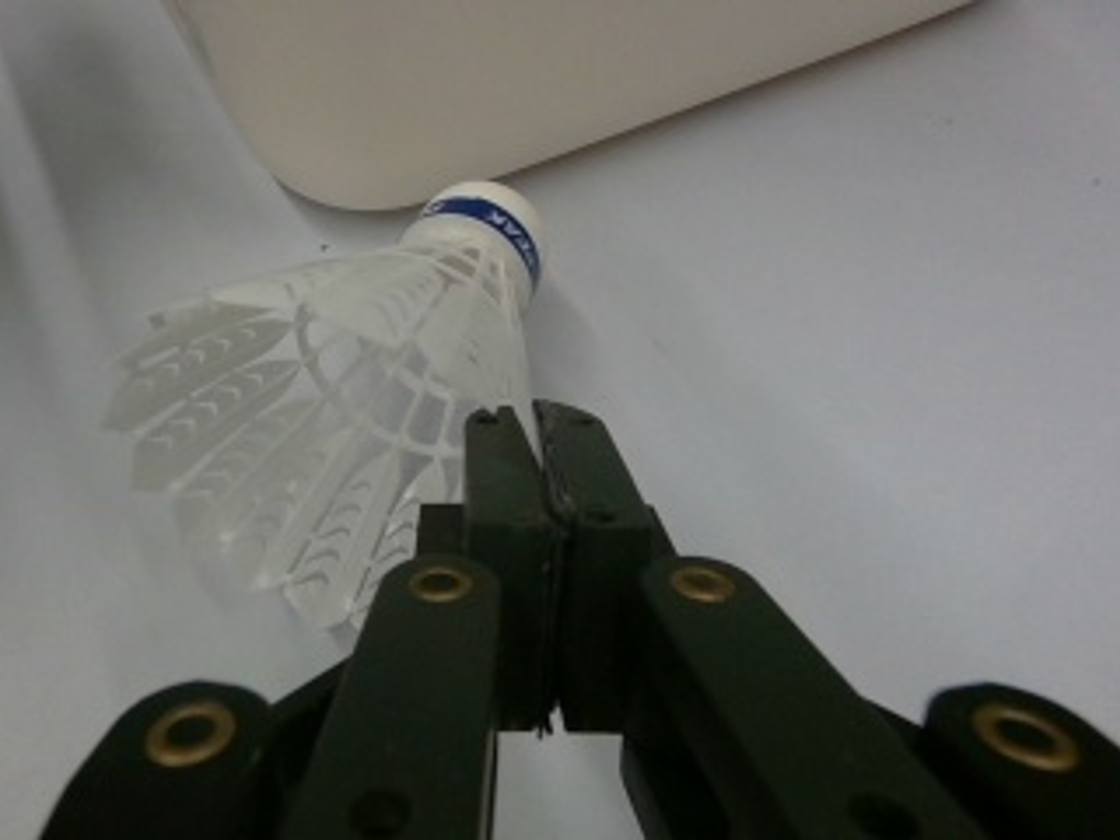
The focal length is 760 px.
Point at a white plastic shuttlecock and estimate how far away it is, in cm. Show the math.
Location: (309, 383)
Opposite edges: (197, 540), (492, 185)
Size in the image = sqrt((492 - 197)**2 + (540 - 185)**2) = 462 px
Real size ~ 7.6 cm
Depth = focal length * real size / size in the image = 760 * 7.6 / 462 = 12.5 cm
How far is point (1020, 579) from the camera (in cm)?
13.1
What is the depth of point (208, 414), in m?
0.13
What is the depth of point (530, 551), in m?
0.08
